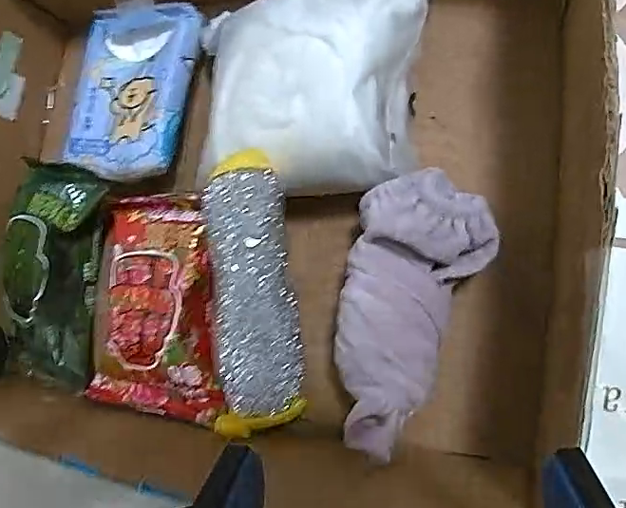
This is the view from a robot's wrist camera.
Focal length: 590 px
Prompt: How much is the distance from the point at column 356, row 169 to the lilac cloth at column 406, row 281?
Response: Approx. 51 mm

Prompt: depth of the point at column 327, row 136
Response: Approx. 235 mm

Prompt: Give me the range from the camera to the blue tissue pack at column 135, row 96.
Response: Approx. 299 mm

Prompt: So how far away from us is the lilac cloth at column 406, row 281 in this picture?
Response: Approx. 228 mm

